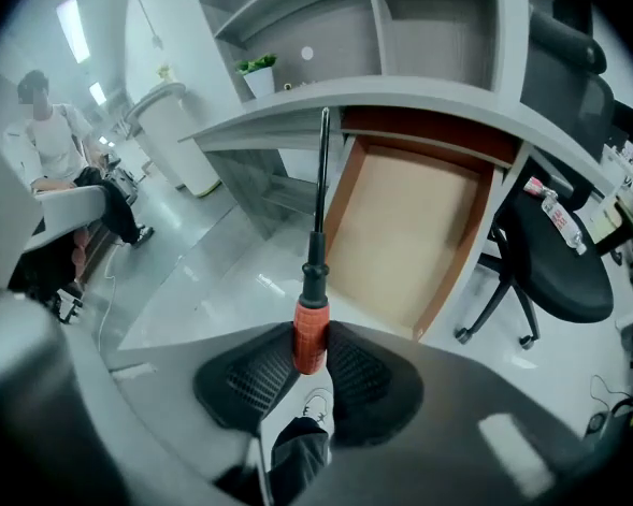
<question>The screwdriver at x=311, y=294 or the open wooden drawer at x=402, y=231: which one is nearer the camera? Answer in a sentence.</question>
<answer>The nearer to the camera, of the screwdriver at x=311, y=294 and the open wooden drawer at x=402, y=231, is the screwdriver.</answer>
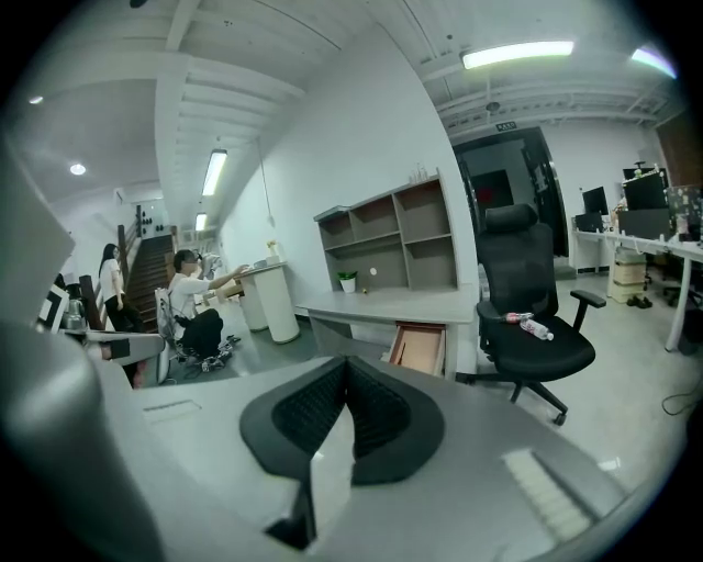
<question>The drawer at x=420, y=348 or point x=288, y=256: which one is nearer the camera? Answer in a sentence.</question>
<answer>The nearer to the camera, of the drawer at x=420, y=348 and point x=288, y=256, is the drawer at x=420, y=348.</answer>
